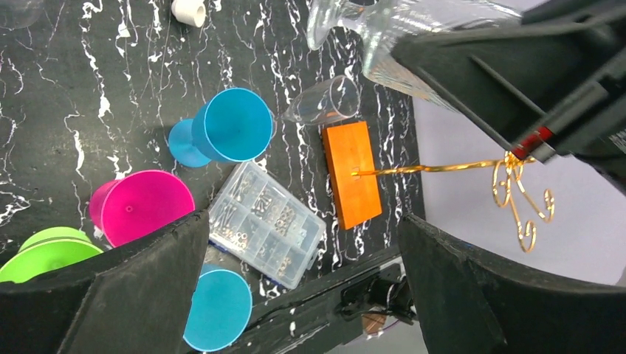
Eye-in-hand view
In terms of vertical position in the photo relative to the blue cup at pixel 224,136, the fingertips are further down.
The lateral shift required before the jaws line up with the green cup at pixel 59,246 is 199mm to the left.
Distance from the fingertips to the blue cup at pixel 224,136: 323mm.
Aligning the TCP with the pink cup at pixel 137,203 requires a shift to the left.
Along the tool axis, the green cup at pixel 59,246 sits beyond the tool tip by 40mm.
